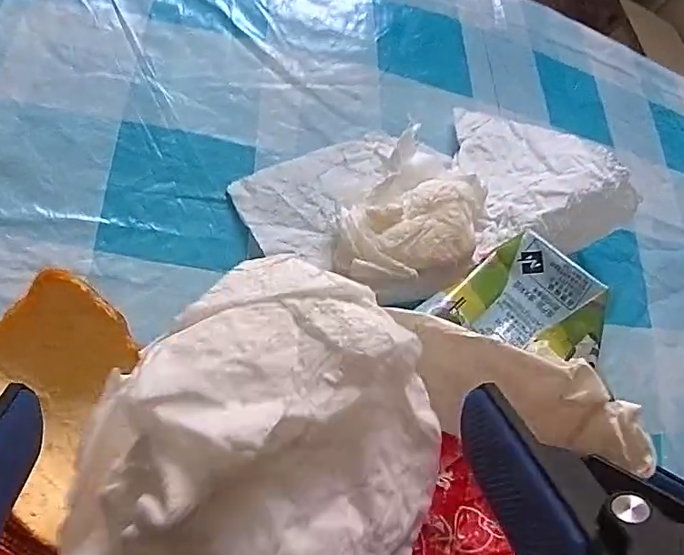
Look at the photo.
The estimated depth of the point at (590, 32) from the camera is 35 centimetres.
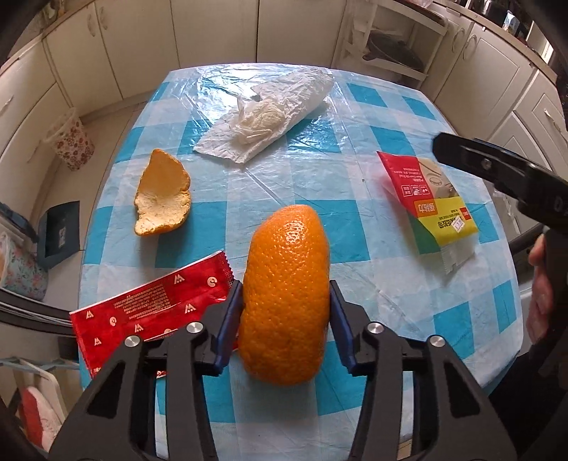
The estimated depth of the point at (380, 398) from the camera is 4 centimetres.
